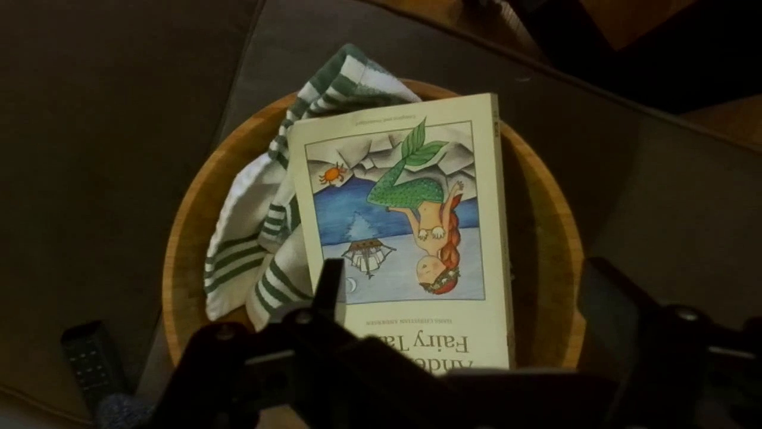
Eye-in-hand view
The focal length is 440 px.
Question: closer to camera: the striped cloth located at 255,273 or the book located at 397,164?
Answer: The book

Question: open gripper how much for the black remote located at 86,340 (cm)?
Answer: 5.1 centimeters

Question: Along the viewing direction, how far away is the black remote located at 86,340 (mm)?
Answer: 466 millimeters

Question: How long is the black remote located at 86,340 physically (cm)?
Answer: 8.0 centimeters

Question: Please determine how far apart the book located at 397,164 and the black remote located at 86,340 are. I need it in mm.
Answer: 412 millimeters

